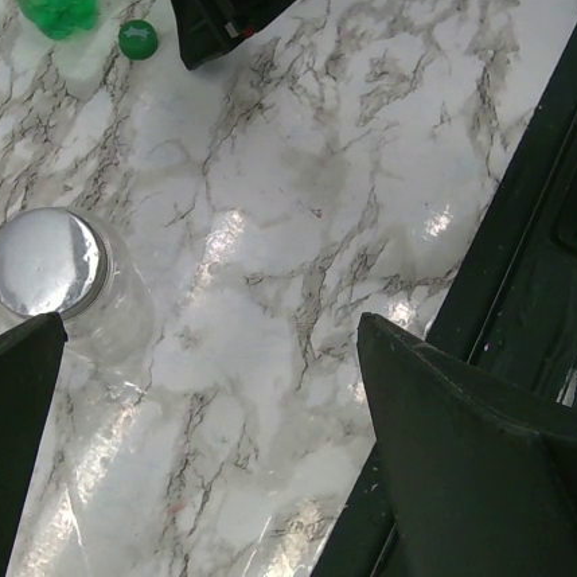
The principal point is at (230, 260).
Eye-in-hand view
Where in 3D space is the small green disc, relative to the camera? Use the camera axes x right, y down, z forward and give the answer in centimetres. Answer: (-7.1, -17.0, 40.4)
